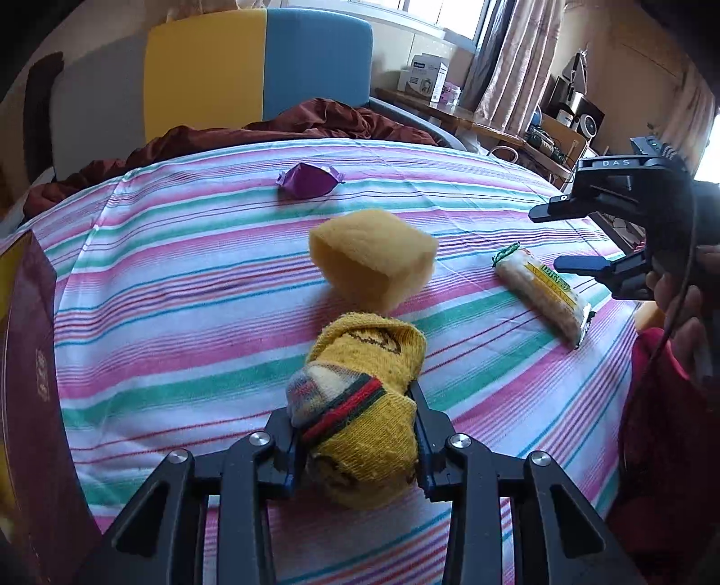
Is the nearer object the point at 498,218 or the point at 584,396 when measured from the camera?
the point at 584,396

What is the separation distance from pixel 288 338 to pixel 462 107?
1.646m

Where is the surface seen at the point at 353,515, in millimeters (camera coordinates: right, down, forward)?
(-2, 83, 93)

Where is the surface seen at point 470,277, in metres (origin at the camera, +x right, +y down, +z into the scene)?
(0.089, -0.029, 0.206)

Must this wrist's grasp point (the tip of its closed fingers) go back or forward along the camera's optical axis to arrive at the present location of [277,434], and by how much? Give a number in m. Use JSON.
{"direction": "back", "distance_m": 0.050}

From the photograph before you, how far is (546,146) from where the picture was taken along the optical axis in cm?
112.2

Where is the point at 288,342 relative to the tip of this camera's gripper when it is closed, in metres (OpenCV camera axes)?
(-0.036, -0.020, 0.010)

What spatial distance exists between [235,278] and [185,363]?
6.4cm

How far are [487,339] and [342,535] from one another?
0.472 feet

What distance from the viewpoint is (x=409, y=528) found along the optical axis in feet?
0.298

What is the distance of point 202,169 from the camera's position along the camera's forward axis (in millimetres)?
248

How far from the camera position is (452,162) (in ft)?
1.299

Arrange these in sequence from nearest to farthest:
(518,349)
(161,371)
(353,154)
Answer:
(161,371)
(518,349)
(353,154)

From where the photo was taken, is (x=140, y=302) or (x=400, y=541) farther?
(x=140, y=302)

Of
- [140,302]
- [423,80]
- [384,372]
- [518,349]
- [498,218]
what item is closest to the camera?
[384,372]

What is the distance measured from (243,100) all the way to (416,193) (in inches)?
27.70

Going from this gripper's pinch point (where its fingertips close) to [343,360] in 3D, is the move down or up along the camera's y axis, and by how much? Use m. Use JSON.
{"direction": "up", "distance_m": 0.019}

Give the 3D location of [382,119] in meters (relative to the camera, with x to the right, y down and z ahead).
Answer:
(0.059, -0.481, 0.558)

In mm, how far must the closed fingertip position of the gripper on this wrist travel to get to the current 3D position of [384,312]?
46

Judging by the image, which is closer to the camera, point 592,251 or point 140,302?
point 140,302

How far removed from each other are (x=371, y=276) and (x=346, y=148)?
290 millimetres

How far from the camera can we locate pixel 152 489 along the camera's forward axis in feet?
0.154

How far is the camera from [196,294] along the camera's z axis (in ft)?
0.483

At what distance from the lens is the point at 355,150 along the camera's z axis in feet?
1.115

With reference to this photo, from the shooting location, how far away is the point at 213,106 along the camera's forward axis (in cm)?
55.0

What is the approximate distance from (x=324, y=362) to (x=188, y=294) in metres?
0.112

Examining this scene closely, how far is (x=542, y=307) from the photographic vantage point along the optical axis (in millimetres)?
191
